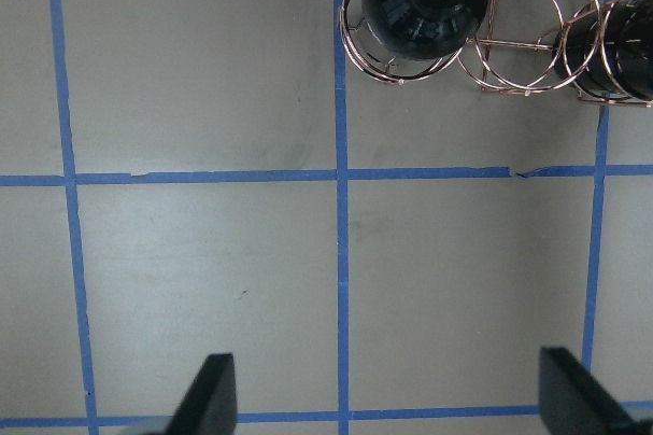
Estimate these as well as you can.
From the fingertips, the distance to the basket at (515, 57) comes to 349 mm.
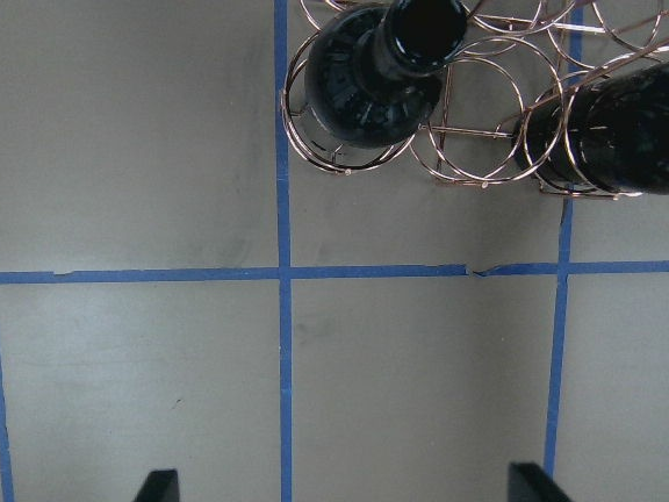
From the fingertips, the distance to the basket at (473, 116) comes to 354 mm.
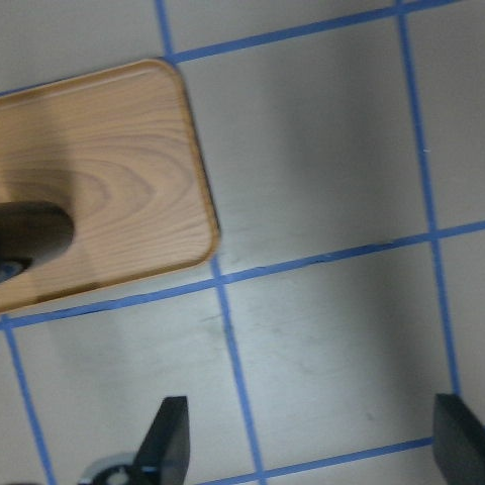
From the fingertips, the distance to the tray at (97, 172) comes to 421 mm.
